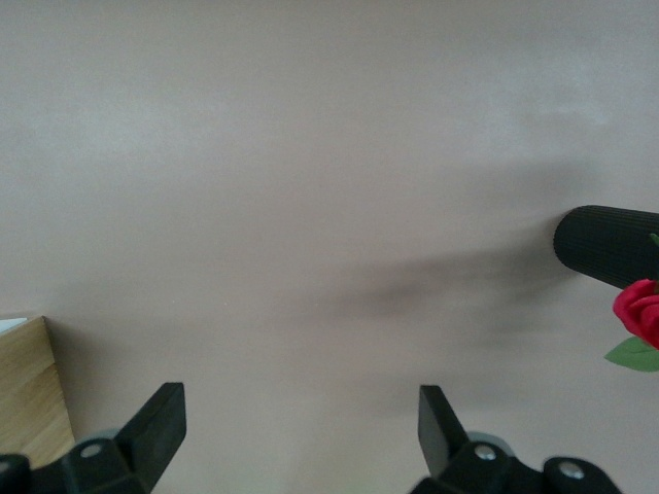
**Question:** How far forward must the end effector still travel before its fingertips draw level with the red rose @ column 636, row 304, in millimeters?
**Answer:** Still 94mm.

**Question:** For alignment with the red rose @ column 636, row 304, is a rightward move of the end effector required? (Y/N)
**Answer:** Y

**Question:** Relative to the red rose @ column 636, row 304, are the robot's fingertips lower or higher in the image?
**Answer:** The robot's fingertips are lower in the image.

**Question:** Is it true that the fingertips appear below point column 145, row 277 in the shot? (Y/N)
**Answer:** Y.

